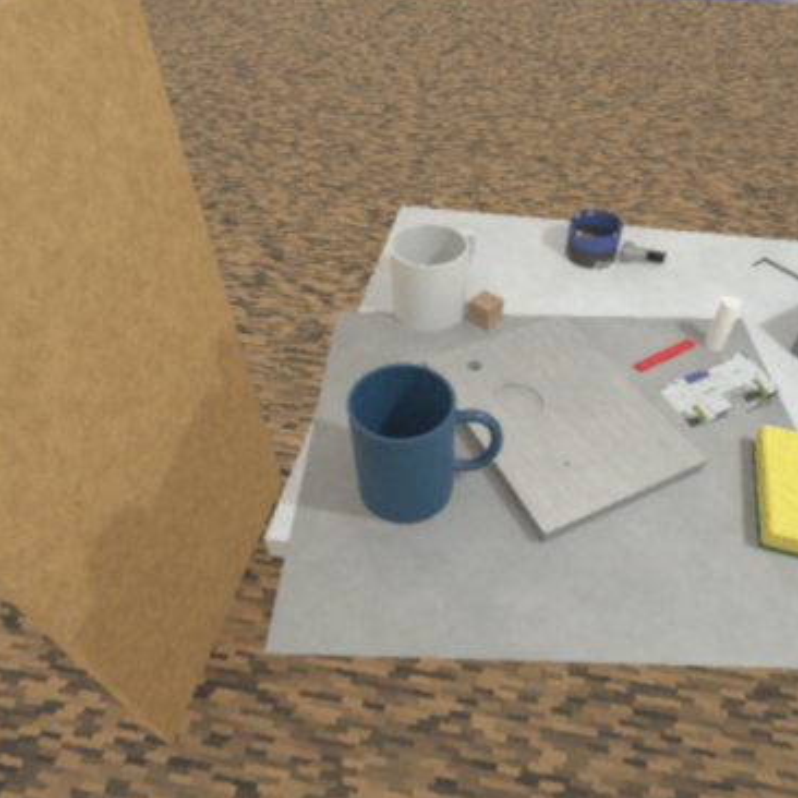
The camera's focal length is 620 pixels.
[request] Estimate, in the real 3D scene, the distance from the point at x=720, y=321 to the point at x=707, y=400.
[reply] About 8.6 centimeters
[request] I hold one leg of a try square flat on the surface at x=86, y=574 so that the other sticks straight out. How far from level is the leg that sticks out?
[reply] About 0°
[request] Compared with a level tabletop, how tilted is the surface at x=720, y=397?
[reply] About 14°
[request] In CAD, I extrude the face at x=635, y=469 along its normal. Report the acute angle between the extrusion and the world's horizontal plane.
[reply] About 90°
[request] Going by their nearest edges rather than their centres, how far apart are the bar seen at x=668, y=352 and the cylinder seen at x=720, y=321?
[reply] About 0.9 centimeters
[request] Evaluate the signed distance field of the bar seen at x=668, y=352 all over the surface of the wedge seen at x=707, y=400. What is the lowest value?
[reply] About 2.3 centimeters
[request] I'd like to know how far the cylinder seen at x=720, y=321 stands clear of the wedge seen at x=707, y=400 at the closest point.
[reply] About 2.6 centimeters
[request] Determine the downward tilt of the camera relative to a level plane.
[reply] About 46°
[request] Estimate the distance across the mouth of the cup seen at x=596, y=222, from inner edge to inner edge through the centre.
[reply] About 5.7 centimeters
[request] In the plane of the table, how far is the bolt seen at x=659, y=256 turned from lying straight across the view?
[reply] About 19°
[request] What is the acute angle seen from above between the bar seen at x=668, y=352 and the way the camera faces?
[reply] About 63°
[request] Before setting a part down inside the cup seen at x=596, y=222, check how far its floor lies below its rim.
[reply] About 3.7 centimeters
